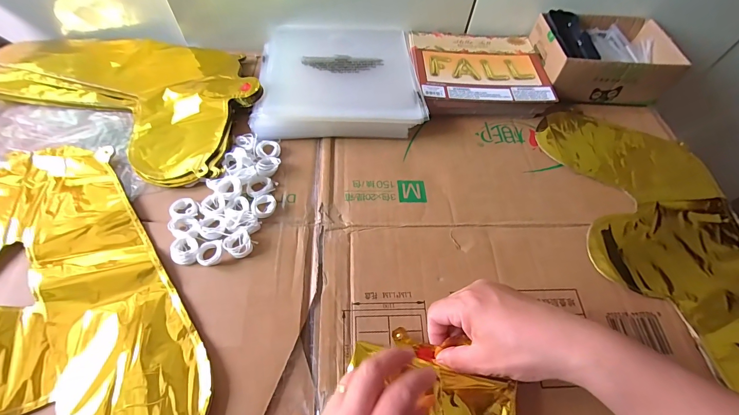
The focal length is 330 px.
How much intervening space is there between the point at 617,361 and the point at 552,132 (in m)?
0.343

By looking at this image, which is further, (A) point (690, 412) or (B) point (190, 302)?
(B) point (190, 302)

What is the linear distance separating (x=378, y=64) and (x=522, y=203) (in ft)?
0.946

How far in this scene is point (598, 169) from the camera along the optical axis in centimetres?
44.2

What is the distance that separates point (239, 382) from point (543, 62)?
22.77 inches

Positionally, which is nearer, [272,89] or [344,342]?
[344,342]

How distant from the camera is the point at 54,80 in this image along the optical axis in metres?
0.481

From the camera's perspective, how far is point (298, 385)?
29.6cm

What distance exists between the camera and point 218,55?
21.41 inches

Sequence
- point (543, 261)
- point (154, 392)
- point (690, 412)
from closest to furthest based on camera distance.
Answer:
1. point (690, 412)
2. point (154, 392)
3. point (543, 261)

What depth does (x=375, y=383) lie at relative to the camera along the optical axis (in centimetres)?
22.3

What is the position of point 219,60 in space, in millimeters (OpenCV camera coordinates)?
(-246, -241, 544)

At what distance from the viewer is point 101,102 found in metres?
0.471

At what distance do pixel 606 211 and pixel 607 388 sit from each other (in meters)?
0.259

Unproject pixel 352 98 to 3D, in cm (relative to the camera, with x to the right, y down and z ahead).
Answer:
(-2.3, -14.7, 44.9)

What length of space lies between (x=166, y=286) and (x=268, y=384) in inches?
5.56

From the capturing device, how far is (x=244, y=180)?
38.6cm

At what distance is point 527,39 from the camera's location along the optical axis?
21.60 inches

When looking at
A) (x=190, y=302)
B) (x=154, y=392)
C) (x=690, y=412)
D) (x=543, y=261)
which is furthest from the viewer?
(x=543, y=261)

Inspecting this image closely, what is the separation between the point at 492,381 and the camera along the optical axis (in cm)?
28.9

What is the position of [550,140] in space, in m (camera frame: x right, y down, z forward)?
(0.253, -0.094, 0.465)

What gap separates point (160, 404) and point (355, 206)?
257 mm

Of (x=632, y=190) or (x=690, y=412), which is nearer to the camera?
(x=690, y=412)
